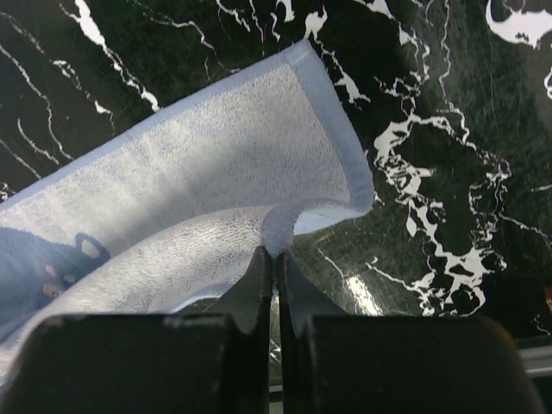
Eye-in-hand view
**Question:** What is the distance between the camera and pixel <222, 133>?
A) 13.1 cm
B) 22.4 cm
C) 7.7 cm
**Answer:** B)

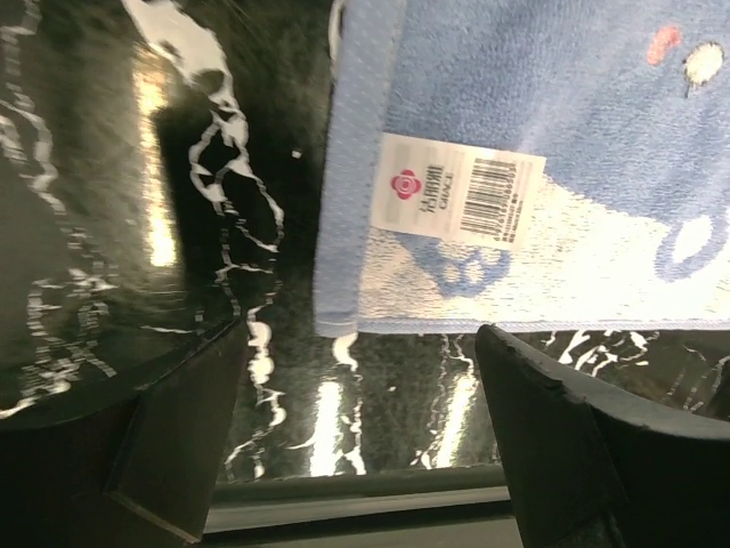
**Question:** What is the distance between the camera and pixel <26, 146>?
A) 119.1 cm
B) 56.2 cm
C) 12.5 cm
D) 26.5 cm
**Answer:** C)

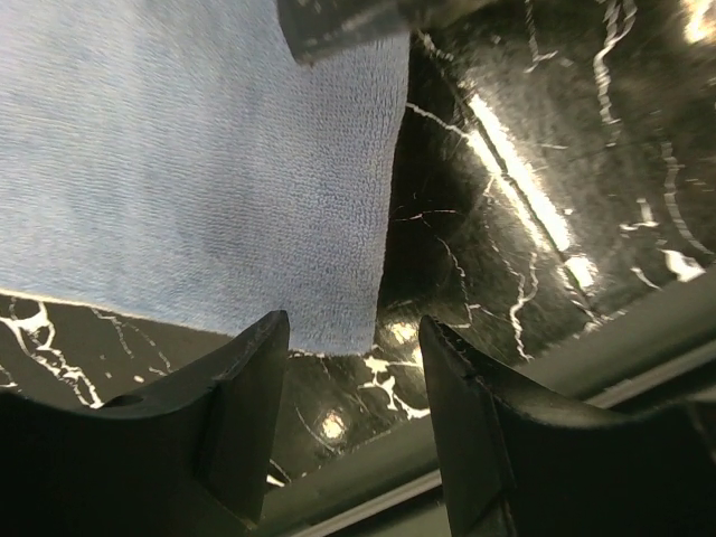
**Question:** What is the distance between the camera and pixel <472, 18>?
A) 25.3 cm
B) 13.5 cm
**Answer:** B)

